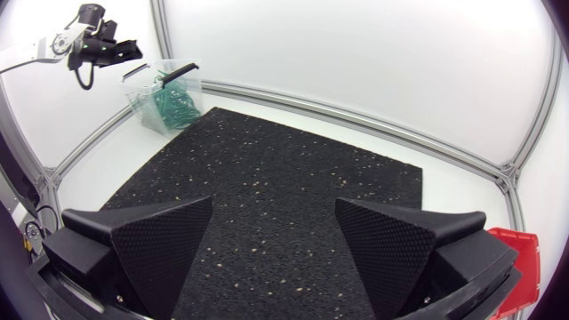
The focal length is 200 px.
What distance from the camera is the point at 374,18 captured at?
344 millimetres

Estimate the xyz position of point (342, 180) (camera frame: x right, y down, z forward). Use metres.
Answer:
(0.128, 0.058, 0.373)

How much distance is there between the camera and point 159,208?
7.1 cm

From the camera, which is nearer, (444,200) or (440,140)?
(444,200)

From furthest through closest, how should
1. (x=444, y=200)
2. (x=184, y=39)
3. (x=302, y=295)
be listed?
(x=184, y=39)
(x=444, y=200)
(x=302, y=295)

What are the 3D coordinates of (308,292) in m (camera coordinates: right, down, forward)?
(0.044, 0.197, 0.226)

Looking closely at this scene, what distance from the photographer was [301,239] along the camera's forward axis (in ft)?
0.95

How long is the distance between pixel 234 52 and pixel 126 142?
0.46 m

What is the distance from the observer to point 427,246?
1.70 inches

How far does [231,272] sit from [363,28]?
54.5 centimetres

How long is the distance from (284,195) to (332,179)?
0.323 feet

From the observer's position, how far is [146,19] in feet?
1.85

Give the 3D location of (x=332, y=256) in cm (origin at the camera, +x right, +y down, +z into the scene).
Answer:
(8.3, 15.9, 26.5)

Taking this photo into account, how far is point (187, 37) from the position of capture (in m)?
0.64

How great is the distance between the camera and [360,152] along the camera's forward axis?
0.42m

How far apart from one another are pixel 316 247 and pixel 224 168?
24.0 cm

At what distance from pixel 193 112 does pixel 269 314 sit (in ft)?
1.71

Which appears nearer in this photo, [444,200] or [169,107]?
[444,200]

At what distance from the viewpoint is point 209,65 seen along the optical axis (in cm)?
68.5

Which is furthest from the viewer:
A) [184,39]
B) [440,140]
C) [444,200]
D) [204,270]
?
[184,39]

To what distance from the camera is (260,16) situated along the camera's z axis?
47.4cm

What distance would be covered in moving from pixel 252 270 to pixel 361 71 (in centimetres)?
48.7

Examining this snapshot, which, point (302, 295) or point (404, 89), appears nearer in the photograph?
point (302, 295)
